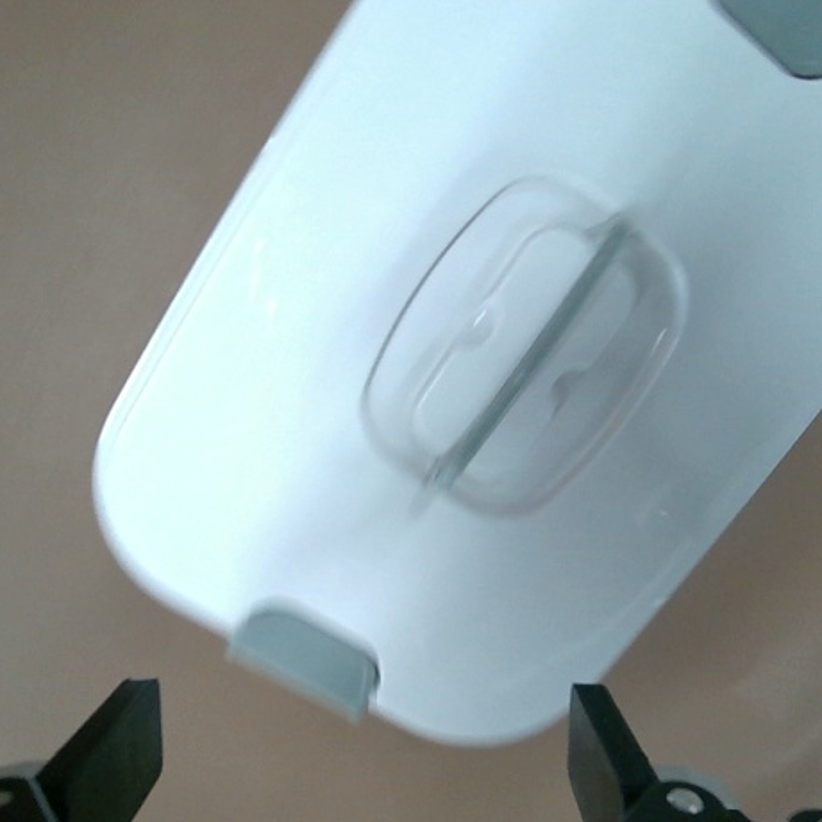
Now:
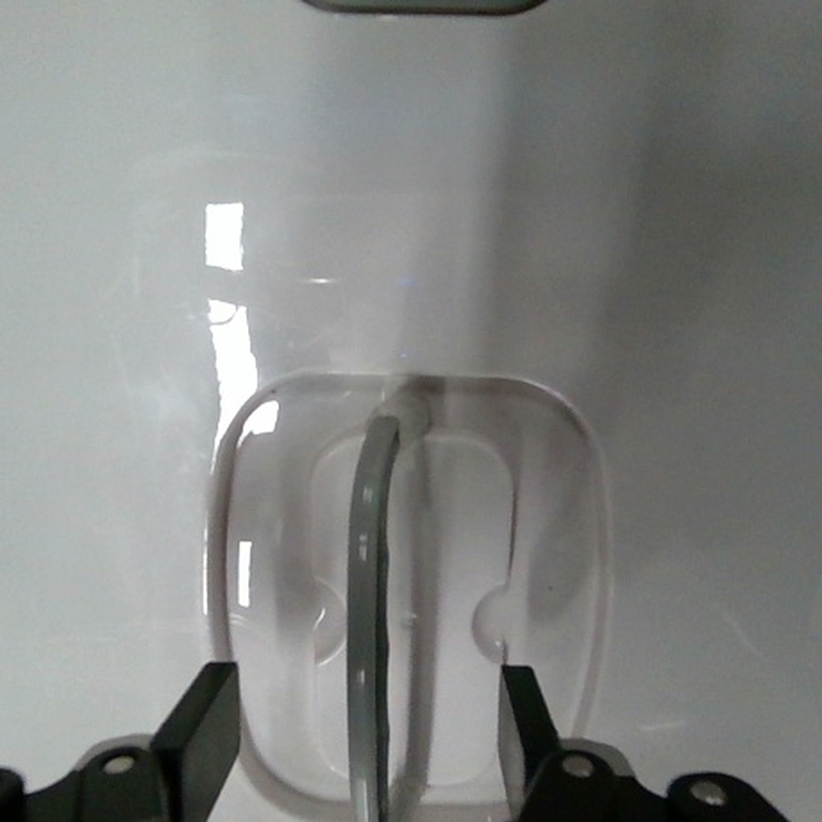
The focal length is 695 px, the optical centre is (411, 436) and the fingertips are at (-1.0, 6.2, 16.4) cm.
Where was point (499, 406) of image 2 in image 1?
[649, 269]
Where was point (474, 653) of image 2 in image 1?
[546, 397]
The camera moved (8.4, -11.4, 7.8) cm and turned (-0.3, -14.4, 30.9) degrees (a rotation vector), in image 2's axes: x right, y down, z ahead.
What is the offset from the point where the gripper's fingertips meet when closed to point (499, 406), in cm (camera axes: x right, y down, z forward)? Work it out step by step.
In image 1: (649, 269)
Lens distortion: small
Without the rotation = (649, 269) rotated by (0.3, 14.4, -30.9) degrees = (717, 89)
Parallax in y = 89 - 406 = -317 px
Pixels from centre = 89 - 436 = -347 px
Depth = (focal length × move down - pixels from centre × move ahead) / parallax = (695 × (-11.4) - (-347) × 7.8) / (-317) = (-7923 - (-2706.6)) / (-317) = -5216.4 / (-317) = 16.5 cm
Right of the camera = (x - centre x) × depth / focal length = (499 - 411) × 16.5 / 695 = 2.1 cm
Down from the camera = (y - centre y) × depth / focal length = (406 - 436) × 16.5 / 695 = -0.7 cm
Offset = (right, down, depth) - fingertips = (2.1, -0.7, 16.5) - (-1.0, 6.2, 16.4) = (3.1, -6.9, 0.1) cm
Would closing now pinch that exact spot? no
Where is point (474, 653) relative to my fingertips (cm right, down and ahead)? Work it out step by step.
In image 1: (546, 397)
Lens distortion: small
Without the rotation = (546, 397) rotated by (0.3, 14.4, -30.9) degrees = (687, 273)
Parallax in y = 273 - 653 = -380 px
Pixels from centre = 273 - 436 = -163 px
Depth = (focal length × move down - pixels from centre × move ahead) / parallax = (695 × (-11.4) - (-163) × 7.8) / (-380) = (-7923 - (-1271.4)) / (-380) = -6651.6 / (-380) = 17.5 cm
Right of the camera = (x - centre x) × depth / focal length = (474 - 411) × 17.5 / 695 = 1.6 cm
Down from the camera = (y - centre y) × depth / focal length = (653 - 436) × 17.5 / 695 = 5.5 cm
Offset = (right, down, depth) - fingertips = (1.6, 5.5, 17.5) - (-1.0, 6.2, 16.4) = (2.6, -0.7, 1.1) cm
Would closing now pinch that exact spot? maybe
